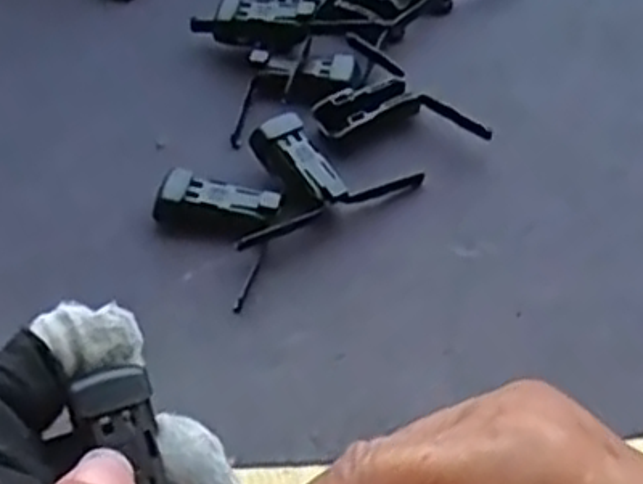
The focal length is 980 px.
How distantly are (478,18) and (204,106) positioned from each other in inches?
5.73

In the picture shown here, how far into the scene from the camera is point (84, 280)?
1.211ft

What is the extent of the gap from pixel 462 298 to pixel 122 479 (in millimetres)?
168

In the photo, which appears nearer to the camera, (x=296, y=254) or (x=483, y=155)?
(x=296, y=254)

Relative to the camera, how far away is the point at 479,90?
1.443 ft

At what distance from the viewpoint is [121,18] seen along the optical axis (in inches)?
18.44

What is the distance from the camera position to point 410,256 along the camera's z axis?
1.240 ft

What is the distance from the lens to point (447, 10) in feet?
1.560

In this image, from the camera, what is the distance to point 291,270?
0.369 m

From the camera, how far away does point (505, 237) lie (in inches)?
15.16

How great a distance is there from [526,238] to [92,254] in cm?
16.8

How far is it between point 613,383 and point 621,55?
181 mm

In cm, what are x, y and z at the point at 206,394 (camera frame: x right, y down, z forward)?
(-3.9, 5.2, 33.9)

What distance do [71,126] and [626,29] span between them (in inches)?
10.32

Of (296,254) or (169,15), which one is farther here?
(169,15)

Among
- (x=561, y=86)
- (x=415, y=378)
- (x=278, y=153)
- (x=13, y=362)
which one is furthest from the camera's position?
(x=561, y=86)

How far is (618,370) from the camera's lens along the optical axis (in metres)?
0.345

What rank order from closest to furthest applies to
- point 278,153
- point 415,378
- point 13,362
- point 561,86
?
point 13,362, point 415,378, point 278,153, point 561,86

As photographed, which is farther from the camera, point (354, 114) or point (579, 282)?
point (354, 114)

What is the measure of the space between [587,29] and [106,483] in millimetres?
339

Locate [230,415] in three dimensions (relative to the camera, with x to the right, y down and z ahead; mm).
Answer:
(-31, 59, 336)

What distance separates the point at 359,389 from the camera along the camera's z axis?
34.0 centimetres

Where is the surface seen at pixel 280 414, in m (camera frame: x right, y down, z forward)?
(-0.014, 0.058, 0.335)
